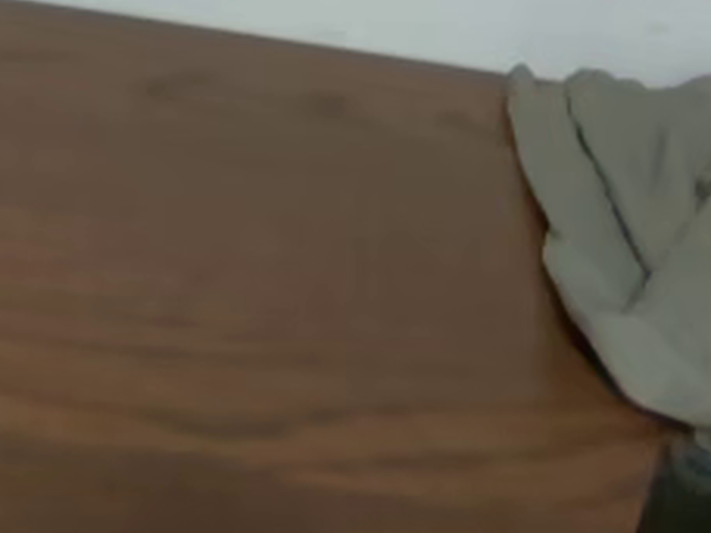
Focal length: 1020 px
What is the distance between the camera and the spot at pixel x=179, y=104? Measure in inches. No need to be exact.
Looks like 20in.
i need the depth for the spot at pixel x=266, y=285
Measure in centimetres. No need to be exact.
It's roughly 41cm from the lens.
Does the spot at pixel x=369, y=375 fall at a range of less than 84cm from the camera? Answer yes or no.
Yes.
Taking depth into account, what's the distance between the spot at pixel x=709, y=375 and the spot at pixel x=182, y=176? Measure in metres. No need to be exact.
About 0.23m, straight-line.
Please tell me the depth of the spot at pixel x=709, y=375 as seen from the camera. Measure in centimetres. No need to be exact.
It's 41cm away.
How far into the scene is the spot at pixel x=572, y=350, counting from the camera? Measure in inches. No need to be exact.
Roughly 17in from the viewpoint.
